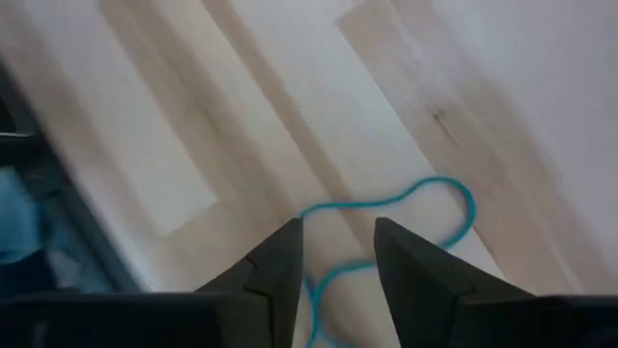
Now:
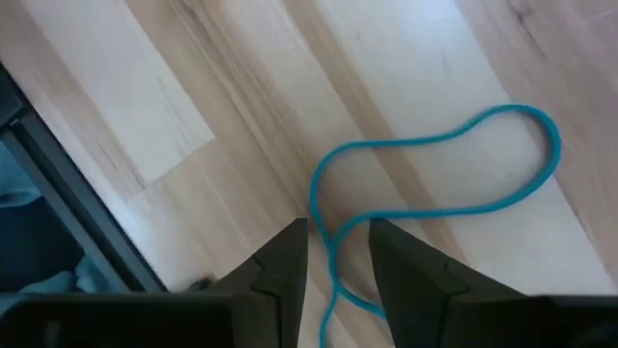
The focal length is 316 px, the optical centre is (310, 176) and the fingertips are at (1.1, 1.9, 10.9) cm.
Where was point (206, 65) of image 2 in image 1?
[214, 146]
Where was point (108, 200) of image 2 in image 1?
[128, 252]
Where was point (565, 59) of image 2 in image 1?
[471, 145]
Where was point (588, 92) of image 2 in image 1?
[489, 168]
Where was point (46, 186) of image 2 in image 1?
[76, 239]
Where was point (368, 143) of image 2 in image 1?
[335, 204]
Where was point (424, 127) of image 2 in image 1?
[376, 192]
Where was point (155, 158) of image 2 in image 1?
[171, 215]
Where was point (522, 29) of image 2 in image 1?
[439, 125]
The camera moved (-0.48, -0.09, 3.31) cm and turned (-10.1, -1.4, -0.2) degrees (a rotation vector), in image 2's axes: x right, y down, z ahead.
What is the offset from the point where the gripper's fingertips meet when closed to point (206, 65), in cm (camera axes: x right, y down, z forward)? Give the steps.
Match in image 1: (214, 146)
Lens distortion: small
Without the rotation = (214, 146) rotated by (10.1, 1.4, 0.2) degrees = (220, 88)
Disparity in y = 88 - 65 = 23 px
Pixels from centre = 88 - 176 = -88 px
Depth = (focal length * move down - pixels from centre * move ahead) / disparity = (316 * (-0.09) - (-88) * 3.31) / 23 = (-28.44 - (-291.28)) / 23 = 262.84 / 23 = 11.4 cm
Right of the camera = (x - centre x) * depth / focal length = (206 - 310) * 11.4 / 316 = -3.8 cm
Down from the camera = (y - centre y) * depth / focal length = (65 - 176) * 11.4 / 316 = -4.0 cm
Offset = (right, down, depth) - fingertips = (-3.8, -4.0, 11.4) - (1.1, 1.9, 10.9) = (-4.9, -5.9, 0.5) cm
Between the fingers? no
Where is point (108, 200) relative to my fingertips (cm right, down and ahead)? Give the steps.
Match in image 1: (128, 252)
Lens distortion: small
Without the rotation = (128, 252) rotated by (10.1, 1.4, 0.2) degrees = (142, 194)
Disparity in x = 142 - 108 = 34 px
Pixels from centre = 142 - 310 = -168 px
Depth = (focal length * move right - pixels from centre * move ahead) / disparity = (316 * (-0.48) - (-168) * 3.31) / 34 = (-151.68 - (-556.08)) / 34 = 404.4 / 34 = 11.9 cm
Right of the camera = (x - centre x) * depth / focal length = (108 - 310) * 11.9 / 316 = -7.6 cm
Down from the camera = (y - centre y) * depth / focal length = (200 - 176) * 11.9 / 316 = 0.9 cm
Offset = (right, down, depth) - fingertips = (-7.6, 0.9, 11.9) - (1.1, 1.9, 10.9) = (-8.7, -1.0, 1.0) cm
Between the fingers? no
